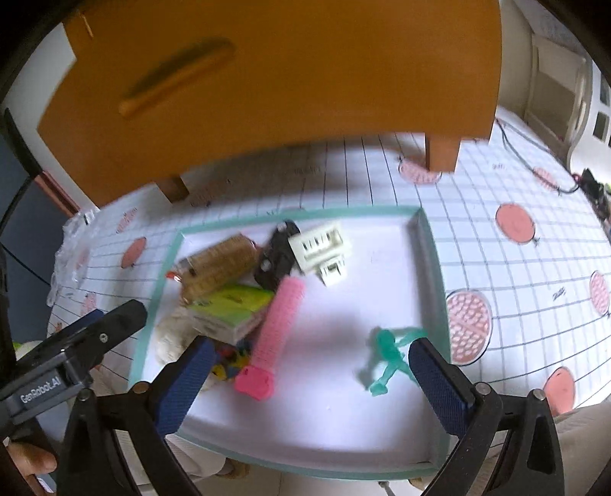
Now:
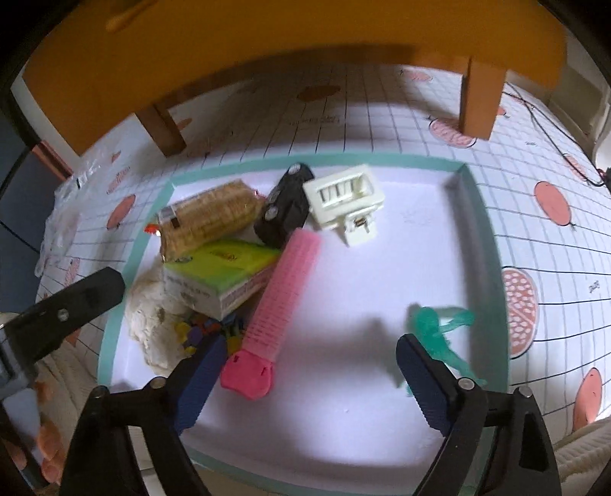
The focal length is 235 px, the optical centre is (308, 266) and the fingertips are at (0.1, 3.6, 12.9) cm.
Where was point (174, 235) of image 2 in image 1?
[192, 282]
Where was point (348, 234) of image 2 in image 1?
[324, 277]
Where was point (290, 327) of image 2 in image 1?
[284, 347]
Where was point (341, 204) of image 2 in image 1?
[319, 252]
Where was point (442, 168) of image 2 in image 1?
[402, 213]
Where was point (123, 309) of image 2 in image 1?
[148, 339]
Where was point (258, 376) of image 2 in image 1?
[263, 383]
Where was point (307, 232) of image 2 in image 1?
[294, 278]
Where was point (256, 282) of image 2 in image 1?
[258, 317]
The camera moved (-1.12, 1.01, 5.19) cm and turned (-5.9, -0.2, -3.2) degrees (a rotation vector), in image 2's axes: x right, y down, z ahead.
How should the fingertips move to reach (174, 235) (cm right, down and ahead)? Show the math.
Same point in image 1: (192, 282)
Lens distortion: too large to triangulate
Depth: about 14.8 cm
Right of the camera: about -9.7 cm
Down from the camera: about -2.3 cm
Offset = (right, down, depth) - fingertips = (-9.7, -2.3, 14.8) - (0.1, 3.6, 12.9) = (-9.8, -5.9, 1.9) cm
Between the fingers? no
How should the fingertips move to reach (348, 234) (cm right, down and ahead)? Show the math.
Same point in image 1: (324, 277)
Lens distortion: small
Corrected for the turn = (324, 277) rotated by (5.9, 0.2, 3.2) degrees = (325, 254)
Disparity in x = 325 - 348 = -23 px
Pixels from centre = 325 - 308 = 17 px
Depth = (focal length * move right - pixels from centre * move ahead) / disparity = (235 * (-1.12) - 17 * 5.19) / (-23) = (-263.2 - 88.23) / (-23) = -351.43 / (-23) = 15.3 cm
Right of the camera = (x - centre x) * depth / focal length = (348 - 308) * 15.3 / 235 = 2.6 cm
Down from the camera = (y - centre y) * depth / focal length = (234 - 266) * 15.3 / 235 = -2.1 cm
Offset = (right, down, depth) - fingertips = (2.6, -2.1, 15.3) - (0.1, 3.6, 12.9) = (2.5, -5.7, 2.4) cm
Between the fingers? no
